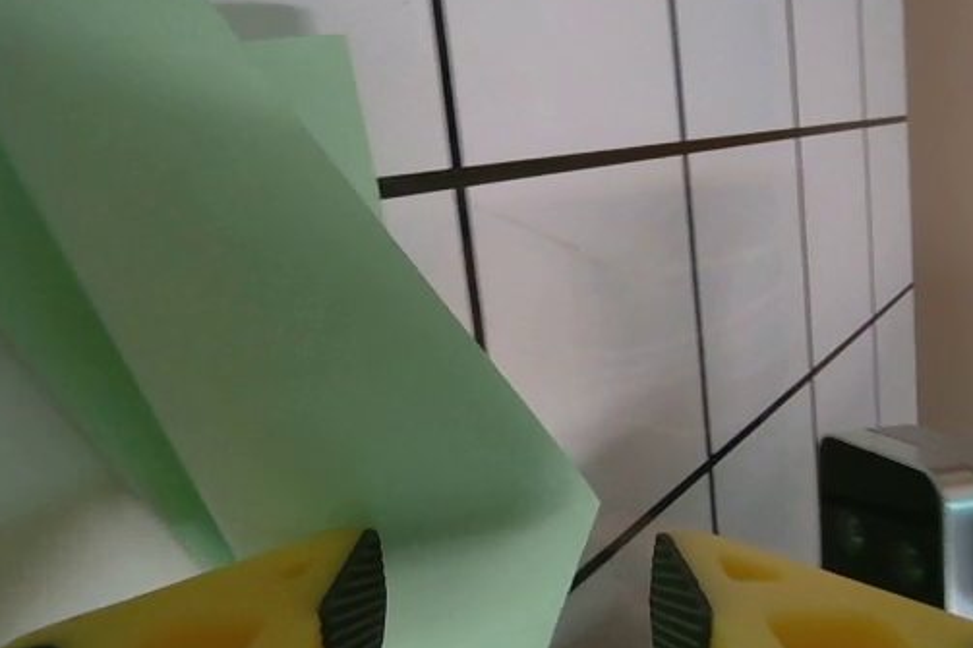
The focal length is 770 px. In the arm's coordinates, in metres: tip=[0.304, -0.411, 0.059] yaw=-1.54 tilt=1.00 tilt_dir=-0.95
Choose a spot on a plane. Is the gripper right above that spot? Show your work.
Plane: at (223, 304)
Where the gripper would land: (441, 545)
Error right in the picture ≈ -0.024 m
Error up in the picture ≈ 0.032 m
Picture right, in the arm's axes = (cos(yaw), sin(yaw)) = (cos(-1.54), sin(-1.54)) = (0.031, -1.000)
Picture up, in the arm's axes = (-sin(yaw), cos(yaw)) = (1.000, 0.031)
Move = error right × picture right + error up × picture up = -0.024 × (0.031, -1.000) + 0.032 × (1.000, 0.031) = (0.031, 0.025) m
New position = tip + move = (0.304, -0.411) + (0.031, 0.025) = (0.335, -0.386) m
Distance to move = √(0.031² + 0.025²) = 0.040 m
Lined up (within 0.02 m)? 0.040 ≥ 0.02, so no
